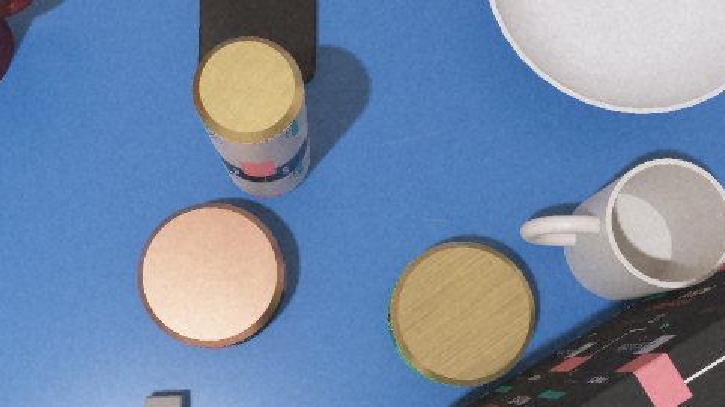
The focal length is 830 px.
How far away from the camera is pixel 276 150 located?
0.42m

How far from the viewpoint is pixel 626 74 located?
53.9 centimetres

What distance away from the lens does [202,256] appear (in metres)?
0.48

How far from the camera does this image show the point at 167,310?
1.545 ft

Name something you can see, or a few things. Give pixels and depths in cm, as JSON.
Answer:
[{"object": "mug", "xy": [649, 229], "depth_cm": 52.3}, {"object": "box", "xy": [694, 394], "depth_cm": 31.9}]

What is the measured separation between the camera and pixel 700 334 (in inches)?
12.76

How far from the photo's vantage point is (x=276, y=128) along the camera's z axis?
39.4cm
